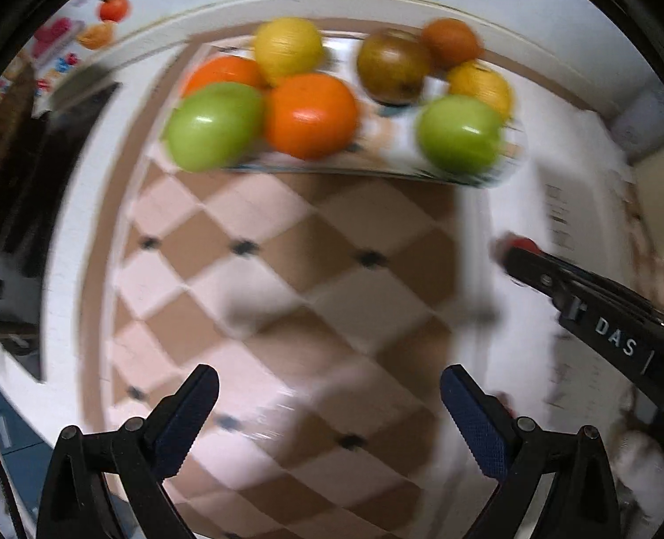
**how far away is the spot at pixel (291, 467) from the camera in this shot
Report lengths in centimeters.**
14 centimeters

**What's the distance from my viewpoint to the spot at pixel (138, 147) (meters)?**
0.19 meters

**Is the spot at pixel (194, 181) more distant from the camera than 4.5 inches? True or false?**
True

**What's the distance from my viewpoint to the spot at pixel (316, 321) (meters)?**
0.16 meters

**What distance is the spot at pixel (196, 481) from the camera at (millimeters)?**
138 millimeters

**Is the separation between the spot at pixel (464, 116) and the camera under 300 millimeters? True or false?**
True

